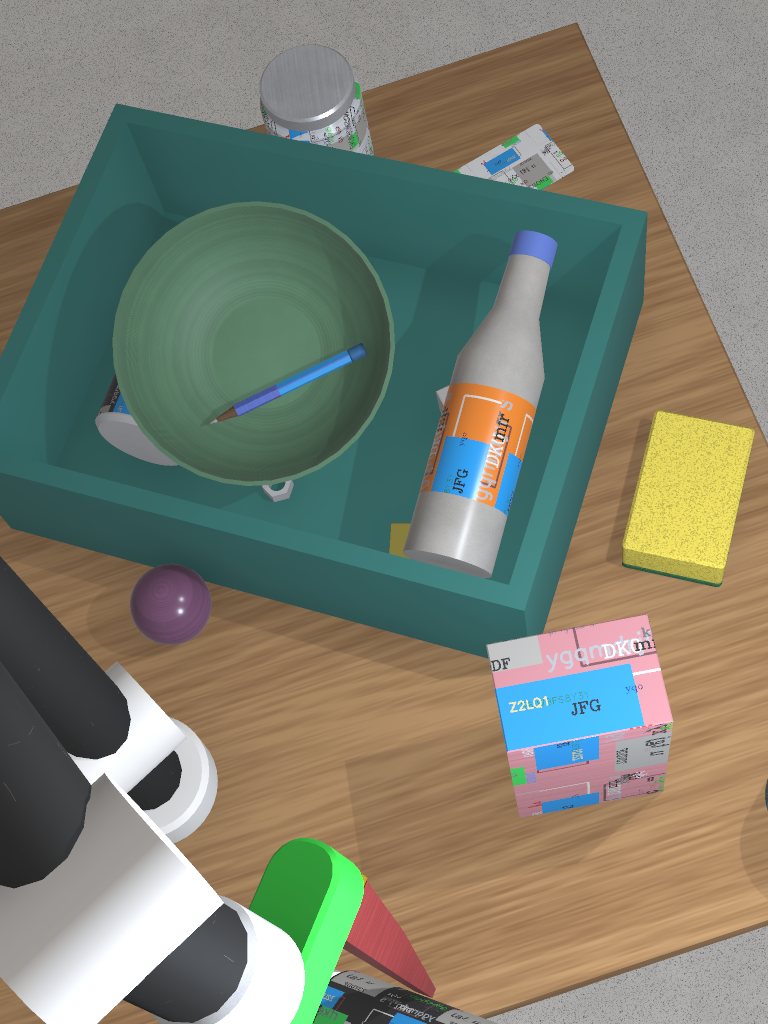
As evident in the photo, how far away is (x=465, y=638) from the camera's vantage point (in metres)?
1.114

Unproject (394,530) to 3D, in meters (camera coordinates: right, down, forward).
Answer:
(0.007, 0.013, 1.149)

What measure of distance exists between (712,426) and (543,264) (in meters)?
0.166

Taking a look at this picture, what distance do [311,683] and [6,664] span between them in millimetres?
309

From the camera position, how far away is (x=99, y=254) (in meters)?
1.221

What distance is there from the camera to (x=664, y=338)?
1221 mm

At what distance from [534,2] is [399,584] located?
5.626 ft

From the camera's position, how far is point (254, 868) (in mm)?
1101

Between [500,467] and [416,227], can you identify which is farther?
[416,227]

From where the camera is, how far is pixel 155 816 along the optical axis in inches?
42.81

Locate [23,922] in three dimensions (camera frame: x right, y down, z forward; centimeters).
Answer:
(-12.3, 14.0, 56.4)

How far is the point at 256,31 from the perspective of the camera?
2581mm

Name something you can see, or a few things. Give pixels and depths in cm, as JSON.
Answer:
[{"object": "box", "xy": [582, 714], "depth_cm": 94.6}, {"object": "bowl", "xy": [248, 336], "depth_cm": 118.1}]

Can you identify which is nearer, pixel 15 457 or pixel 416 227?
pixel 15 457

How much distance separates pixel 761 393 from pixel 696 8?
65.8cm

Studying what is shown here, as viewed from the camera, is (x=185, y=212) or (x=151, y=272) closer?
(x=151, y=272)

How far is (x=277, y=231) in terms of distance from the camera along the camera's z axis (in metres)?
1.148

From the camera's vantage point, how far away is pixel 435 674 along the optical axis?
1140 mm
